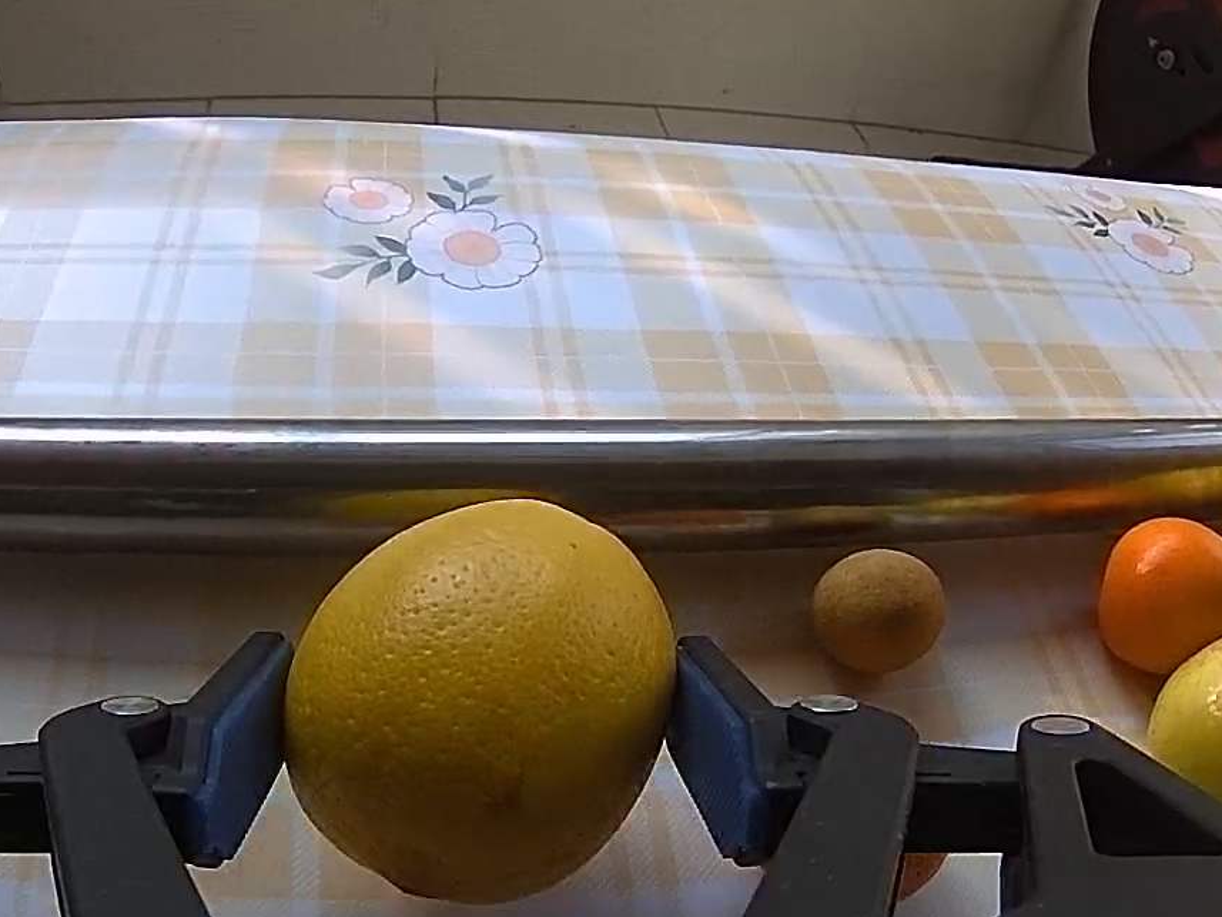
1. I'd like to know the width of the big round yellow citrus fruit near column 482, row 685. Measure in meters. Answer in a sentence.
The span of the big round yellow citrus fruit near column 482, row 685 from edge to edge is 0.047 m.
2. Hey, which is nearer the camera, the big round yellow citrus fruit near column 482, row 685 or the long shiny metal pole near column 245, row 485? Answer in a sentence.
Of the big round yellow citrus fruit near column 482, row 685 and the long shiny metal pole near column 245, row 485, the lower depth value goes to the big round yellow citrus fruit.
